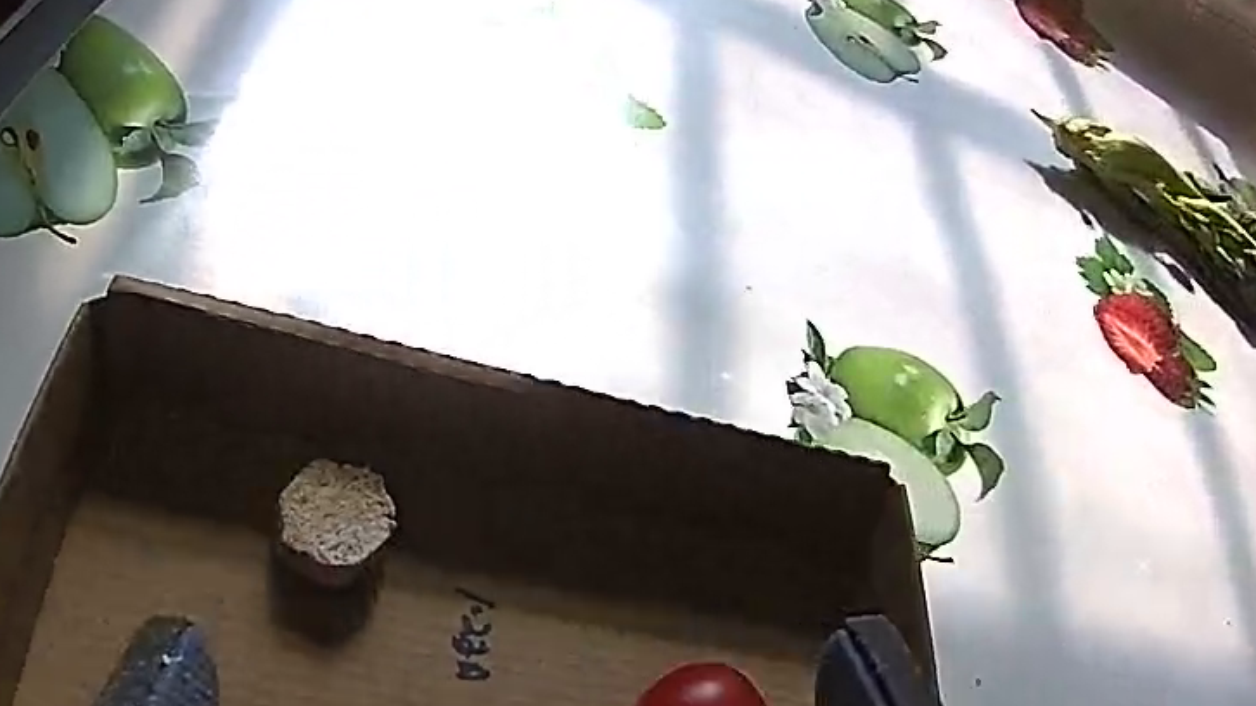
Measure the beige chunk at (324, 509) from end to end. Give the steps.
Actual size: about 2.5 cm
Endpoints: (293, 478), (374, 558)
Size in the image = sqrt((374 - 293)^2 + (558 - 478)^2) = 114 px
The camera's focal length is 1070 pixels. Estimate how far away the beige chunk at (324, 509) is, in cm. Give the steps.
Depth = focal length * actual size / size in the image = 1070 * 2.5 / 114 = 23.5 cm
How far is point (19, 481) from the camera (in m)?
0.197
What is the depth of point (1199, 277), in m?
0.426
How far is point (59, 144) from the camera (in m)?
0.272
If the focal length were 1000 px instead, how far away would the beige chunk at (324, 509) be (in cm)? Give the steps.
Depth = focal length * actual size / size in the image = 1000 * 2.5 / 114 = 21.9 cm
